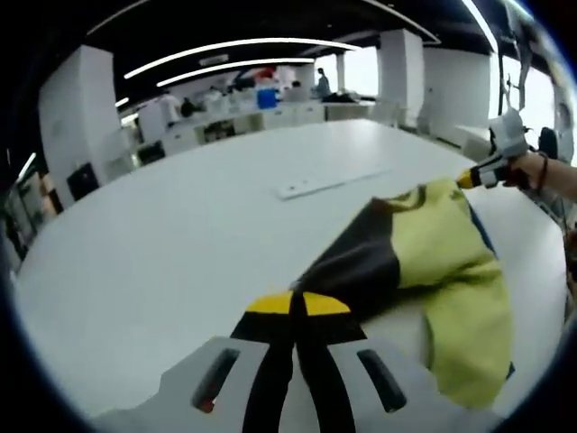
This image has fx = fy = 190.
Comparing the spot at pixel (x=327, y=169) with the white strip at (x=329, y=183), the object at greater depth is the spot at pixel (x=327, y=169).
The camera is separated from the white table at (x=162, y=244) by 25.1 cm.
The crumpled garment at (x=442, y=262) is at a depth of 13.4 cm.
The spot at pixel (x=154, y=255) lies at roughly 23.0 cm from the camera.
The distance from the white strip at (x=329, y=183) to the white table at (x=162, y=244) is 31.7 cm.
The depth of the spot at pixel (x=196, y=69) is 414.5 cm.
The estimated distance from the spot at pixel (x=196, y=69) to the crumpled garment at (x=442, y=262) is 683.9 cm.
